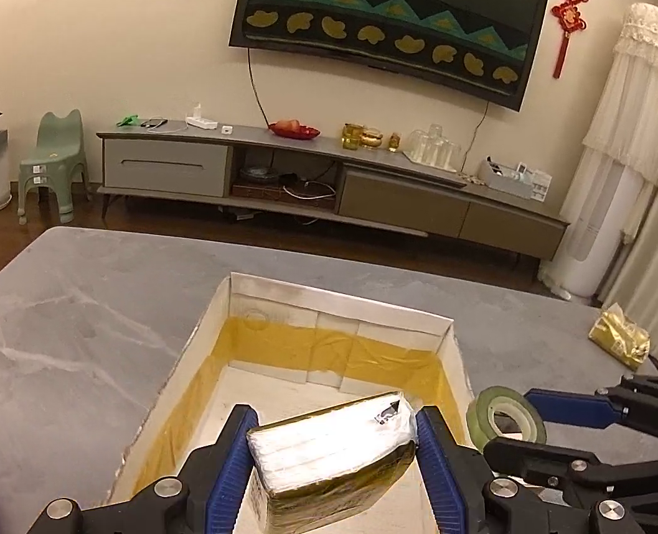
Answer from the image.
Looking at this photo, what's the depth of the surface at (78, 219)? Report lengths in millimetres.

1634 mm

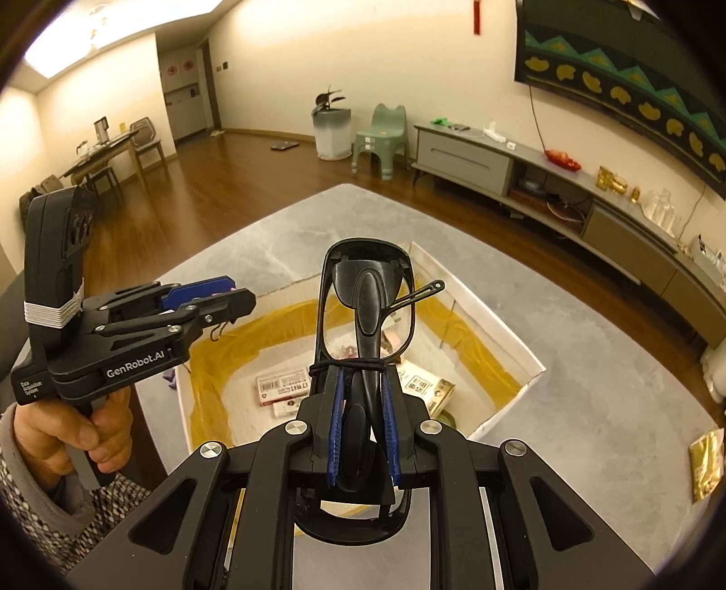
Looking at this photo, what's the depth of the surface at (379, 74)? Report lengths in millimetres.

1640 mm

